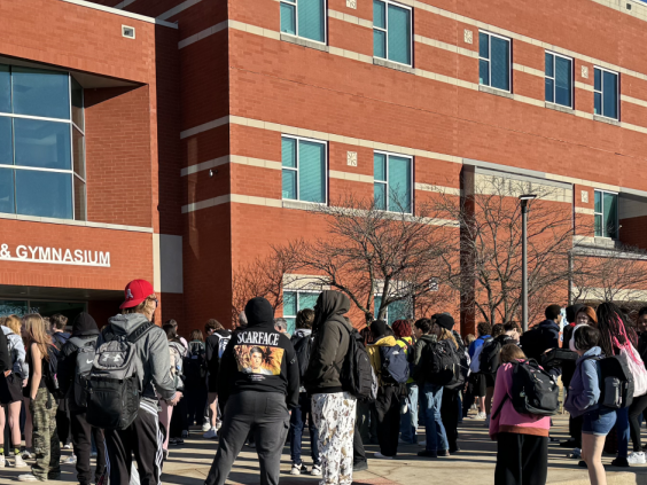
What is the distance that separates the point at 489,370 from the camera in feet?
42.0

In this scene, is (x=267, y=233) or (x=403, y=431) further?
(x=267, y=233)

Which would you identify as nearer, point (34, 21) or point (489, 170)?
point (34, 21)

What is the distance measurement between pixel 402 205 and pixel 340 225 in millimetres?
3444

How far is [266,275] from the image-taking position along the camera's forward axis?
2281 centimetres

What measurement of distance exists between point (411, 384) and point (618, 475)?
9.82 feet

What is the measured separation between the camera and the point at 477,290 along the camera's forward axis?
2711cm

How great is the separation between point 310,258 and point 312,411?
1518 cm

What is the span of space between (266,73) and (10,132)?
6846mm

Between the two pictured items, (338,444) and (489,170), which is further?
(489,170)

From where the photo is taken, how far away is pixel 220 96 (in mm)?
22644

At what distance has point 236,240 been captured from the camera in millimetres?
22404

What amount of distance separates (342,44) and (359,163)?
337cm

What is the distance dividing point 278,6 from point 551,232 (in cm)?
1190

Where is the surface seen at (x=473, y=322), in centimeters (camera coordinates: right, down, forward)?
(454, 249, 2788)

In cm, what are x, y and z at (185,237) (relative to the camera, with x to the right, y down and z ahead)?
(-380, -13, 2375)

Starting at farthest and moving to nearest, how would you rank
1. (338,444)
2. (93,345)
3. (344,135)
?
(344,135) → (338,444) → (93,345)

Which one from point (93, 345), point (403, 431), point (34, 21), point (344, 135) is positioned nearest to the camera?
point (93, 345)

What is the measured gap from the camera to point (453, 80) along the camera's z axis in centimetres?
2781

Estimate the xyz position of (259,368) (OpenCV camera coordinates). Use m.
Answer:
(-0.57, 1.11, 7.68)

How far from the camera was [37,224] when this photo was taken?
20.5 m

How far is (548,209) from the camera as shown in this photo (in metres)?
29.9

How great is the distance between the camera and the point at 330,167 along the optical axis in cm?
2468
